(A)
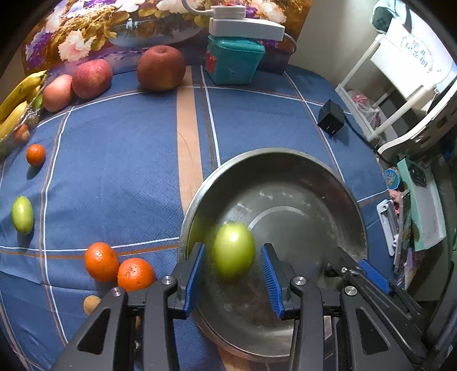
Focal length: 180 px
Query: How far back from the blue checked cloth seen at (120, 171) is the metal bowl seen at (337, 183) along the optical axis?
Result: About 3.3 cm.
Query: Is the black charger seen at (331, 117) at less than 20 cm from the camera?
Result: No.
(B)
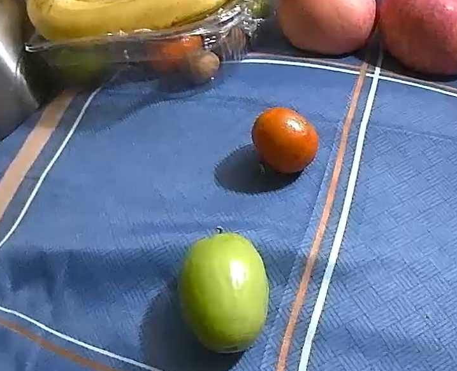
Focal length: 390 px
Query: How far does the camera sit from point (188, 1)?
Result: About 24.1 cm.
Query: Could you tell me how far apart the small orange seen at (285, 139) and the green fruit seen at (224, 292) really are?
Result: About 8.8 cm.
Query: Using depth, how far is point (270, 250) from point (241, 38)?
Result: About 16.2 cm.
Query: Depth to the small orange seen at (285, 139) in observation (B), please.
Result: About 19.7 cm.
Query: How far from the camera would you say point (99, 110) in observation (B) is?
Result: About 28.3 cm.
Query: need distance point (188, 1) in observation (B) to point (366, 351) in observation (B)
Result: About 23.3 cm.
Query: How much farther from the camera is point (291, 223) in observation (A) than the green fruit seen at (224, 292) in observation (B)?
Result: 5.2 cm.
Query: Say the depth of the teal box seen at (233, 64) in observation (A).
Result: About 21.1 cm.
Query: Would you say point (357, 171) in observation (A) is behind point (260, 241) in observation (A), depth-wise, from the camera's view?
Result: Yes.
